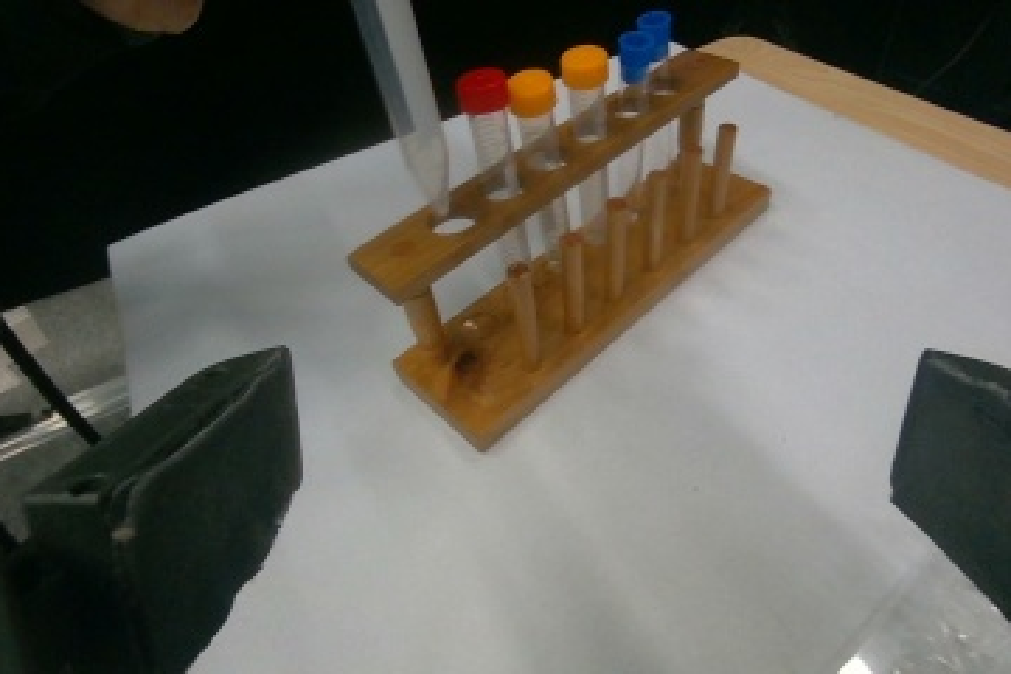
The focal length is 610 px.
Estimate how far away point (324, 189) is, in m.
0.456
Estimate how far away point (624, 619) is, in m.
0.223
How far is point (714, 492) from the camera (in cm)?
25.3
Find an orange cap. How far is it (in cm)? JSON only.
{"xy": [585, 60], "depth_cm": 26.5}
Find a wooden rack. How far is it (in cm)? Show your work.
Position in the image: (495, 358)
Opposite edges: (394, 364), (732, 159)
Size in pixels = sqrt((732 - 394)^2 + (364 - 159)^2) = 395 px
Physical size: about 20.9 cm
Distance = focal length * physical size / size in pixels = 610 * 20.9 / 395 = 32.3 cm
